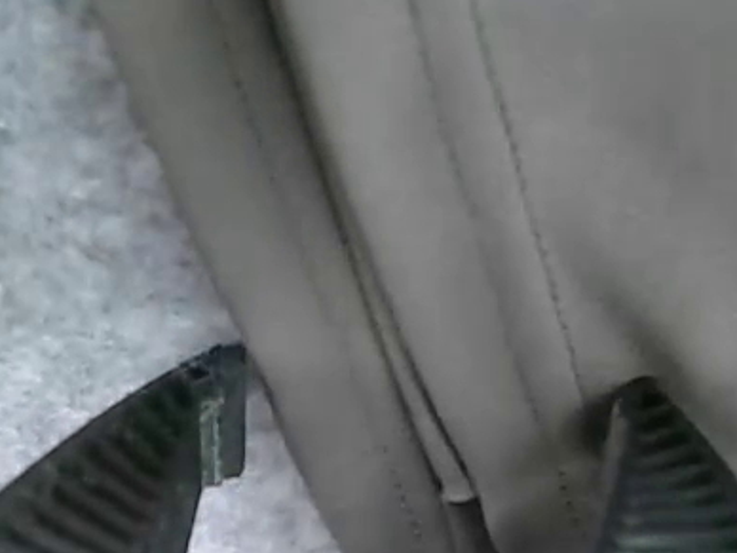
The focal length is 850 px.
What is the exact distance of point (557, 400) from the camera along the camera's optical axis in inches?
4.48

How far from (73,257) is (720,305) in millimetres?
82

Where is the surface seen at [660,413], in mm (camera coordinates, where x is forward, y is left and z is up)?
(108, -35, -17)

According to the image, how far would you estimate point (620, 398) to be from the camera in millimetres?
113

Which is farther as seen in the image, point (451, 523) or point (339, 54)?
point (451, 523)

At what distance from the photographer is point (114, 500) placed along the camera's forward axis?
9.5cm

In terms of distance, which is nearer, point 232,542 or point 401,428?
point 401,428

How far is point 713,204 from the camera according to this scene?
4.05 inches

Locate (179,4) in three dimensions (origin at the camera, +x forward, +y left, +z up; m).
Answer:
(0.091, 0.021, 0.030)

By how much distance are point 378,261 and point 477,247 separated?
0.01 meters

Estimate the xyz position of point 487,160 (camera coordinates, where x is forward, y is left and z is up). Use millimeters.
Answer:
(97, -13, 13)

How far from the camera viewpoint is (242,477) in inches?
5.17

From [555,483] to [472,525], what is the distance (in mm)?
14

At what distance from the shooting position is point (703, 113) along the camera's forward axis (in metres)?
0.10

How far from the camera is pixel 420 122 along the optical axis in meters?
0.09

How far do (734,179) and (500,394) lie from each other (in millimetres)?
38

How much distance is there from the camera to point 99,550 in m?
0.09

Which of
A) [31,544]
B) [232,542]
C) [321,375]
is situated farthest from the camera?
[232,542]

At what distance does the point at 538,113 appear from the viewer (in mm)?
95

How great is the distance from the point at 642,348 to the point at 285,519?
6.1 centimetres

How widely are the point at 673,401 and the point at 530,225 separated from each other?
0.107ft

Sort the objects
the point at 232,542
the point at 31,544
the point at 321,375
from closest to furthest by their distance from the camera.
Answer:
the point at 31,544, the point at 321,375, the point at 232,542

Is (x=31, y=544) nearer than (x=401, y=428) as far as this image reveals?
Yes
